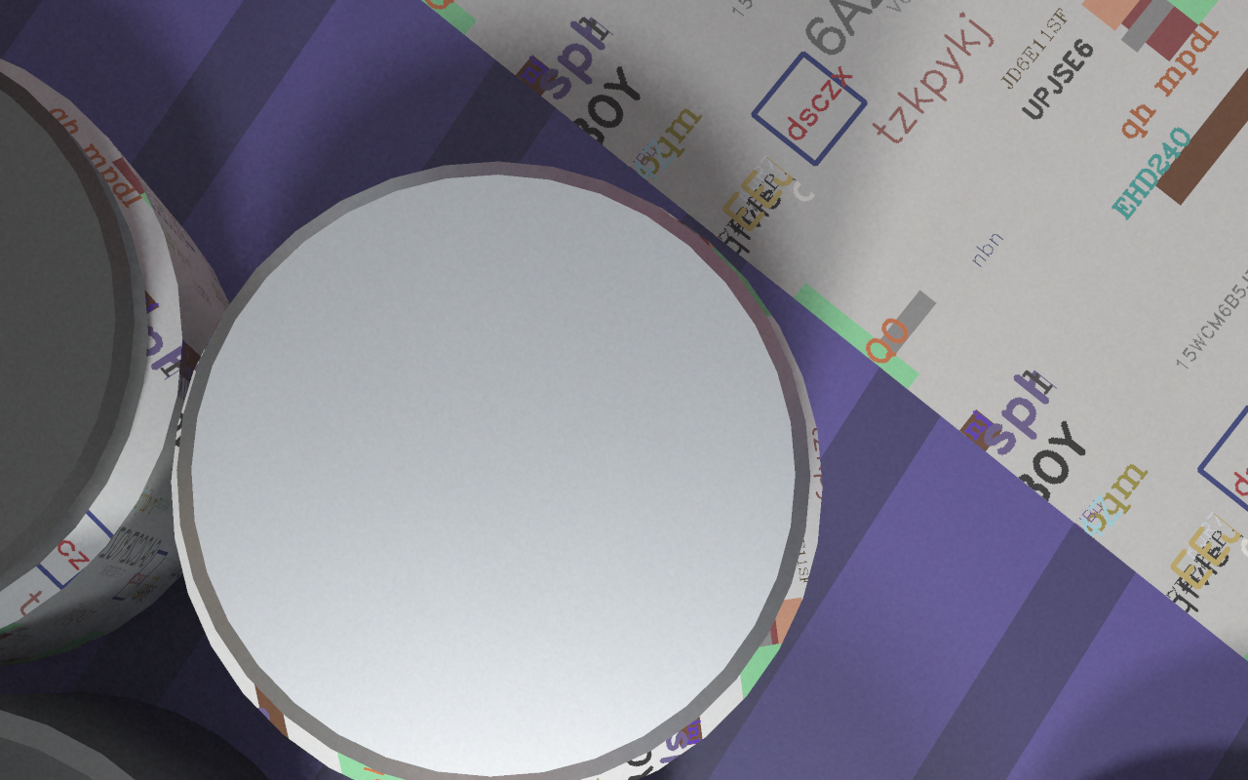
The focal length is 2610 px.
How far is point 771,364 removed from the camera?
1.016 ft

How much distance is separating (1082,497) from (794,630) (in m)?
0.051

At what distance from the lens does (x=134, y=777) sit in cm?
30.9

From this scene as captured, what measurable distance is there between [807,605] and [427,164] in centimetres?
9.4

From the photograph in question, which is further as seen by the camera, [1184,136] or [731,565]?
[1184,136]

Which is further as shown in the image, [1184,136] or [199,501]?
[1184,136]

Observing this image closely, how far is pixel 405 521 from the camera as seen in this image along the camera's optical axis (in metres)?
0.307

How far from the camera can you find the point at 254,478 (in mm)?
307

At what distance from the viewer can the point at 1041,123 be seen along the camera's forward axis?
1.404 feet

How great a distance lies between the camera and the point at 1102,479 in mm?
422

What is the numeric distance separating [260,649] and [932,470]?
15.0 centimetres

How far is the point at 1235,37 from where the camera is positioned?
43.0 cm

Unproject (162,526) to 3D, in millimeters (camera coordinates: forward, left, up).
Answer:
(366, 65, -19)

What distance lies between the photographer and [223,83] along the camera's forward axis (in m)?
0.425

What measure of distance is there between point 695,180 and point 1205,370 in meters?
0.088

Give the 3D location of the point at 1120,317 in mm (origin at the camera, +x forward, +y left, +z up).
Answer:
(425, -81, 12)

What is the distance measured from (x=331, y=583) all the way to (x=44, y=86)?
8.4 centimetres

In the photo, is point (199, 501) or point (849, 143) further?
point (849, 143)

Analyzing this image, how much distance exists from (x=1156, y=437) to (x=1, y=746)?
7.49 inches

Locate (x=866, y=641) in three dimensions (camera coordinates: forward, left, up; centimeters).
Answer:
(41.8, -3.9, -4.0)

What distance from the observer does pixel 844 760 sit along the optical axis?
416 mm
